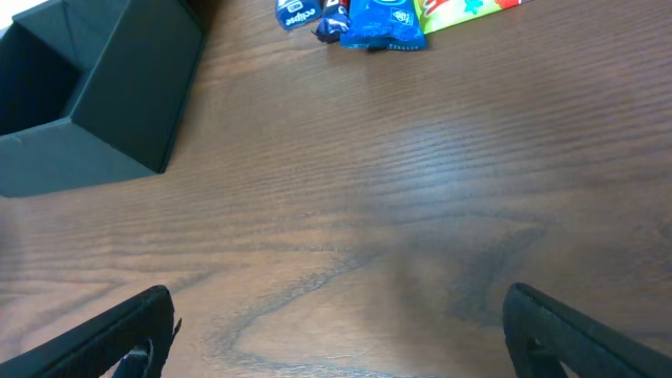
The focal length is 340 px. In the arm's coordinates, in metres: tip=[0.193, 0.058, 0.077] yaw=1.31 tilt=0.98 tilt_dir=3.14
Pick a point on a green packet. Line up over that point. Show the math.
Green packet: at (442, 19)
Spot straight below the gripper: (397, 340)
Error right in the image ≈ 0.053 m
Error up in the image ≈ 0.213 m
Image right, in the arm's axes = (cos(yaw), sin(yaw)) = (cos(1.31), sin(1.31)) = (0.258, 0.966)
Image up, in the arm's axes = (-sin(yaw), cos(yaw)) = (-0.966, 0.258)
Move = error right × image right + error up × image up = 0.053 × (0.258, 0.966) + 0.213 × (-0.966, 0.258) = (-0.192, 0.106) m
Goal = tip + move = (0.193, 0.058) + (-0.192, 0.106) = (0.001, 0.164) m
Length of the move = √((-0.192)² + 0.106²) = 0.219 m
Lined up before the move (within 0.02 m)? 0.219 ≥ 0.02, so no
